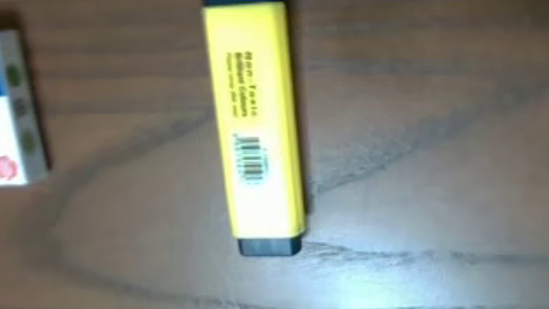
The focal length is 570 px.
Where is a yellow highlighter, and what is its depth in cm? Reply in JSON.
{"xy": [256, 85], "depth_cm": 17.4}
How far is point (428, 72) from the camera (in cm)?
18.1
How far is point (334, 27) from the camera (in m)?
0.181
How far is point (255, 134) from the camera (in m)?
0.179
